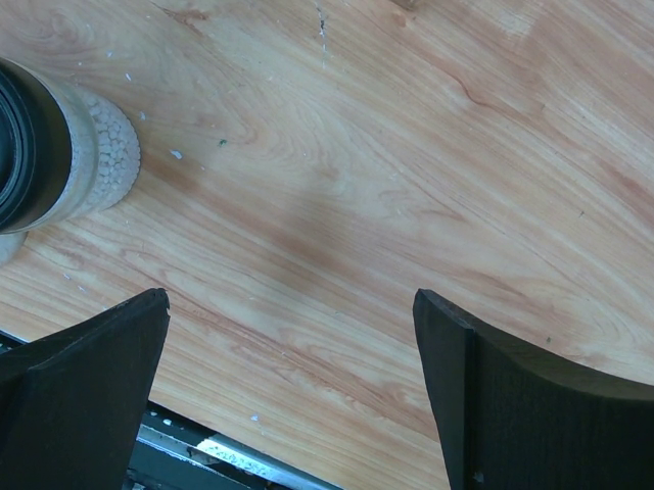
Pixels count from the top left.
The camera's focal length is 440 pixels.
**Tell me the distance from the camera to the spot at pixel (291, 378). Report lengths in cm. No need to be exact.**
27 cm.

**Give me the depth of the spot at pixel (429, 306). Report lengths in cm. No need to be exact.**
13 cm.

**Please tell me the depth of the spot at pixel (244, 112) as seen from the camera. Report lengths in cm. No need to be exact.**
24 cm.

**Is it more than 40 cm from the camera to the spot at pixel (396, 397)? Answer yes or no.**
No.

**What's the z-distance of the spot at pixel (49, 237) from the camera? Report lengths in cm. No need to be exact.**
23 cm.

